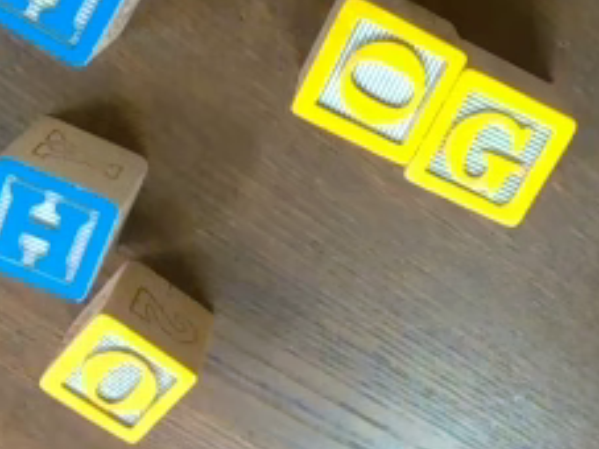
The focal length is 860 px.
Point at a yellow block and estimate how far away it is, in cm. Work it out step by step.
Location: (494, 143)
Edges: (463, 204), (519, 93)
Size in the image = sqrt((519 - 463)^2 + (204 - 93)^2) = 124 px
Physical size: about 3.0 cm
Distance = focal length * physical size / size in the image = 860 * 3.0 / 124 = 20.8 cm
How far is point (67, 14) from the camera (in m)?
0.18
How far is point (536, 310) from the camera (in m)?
0.25
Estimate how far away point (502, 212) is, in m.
0.21
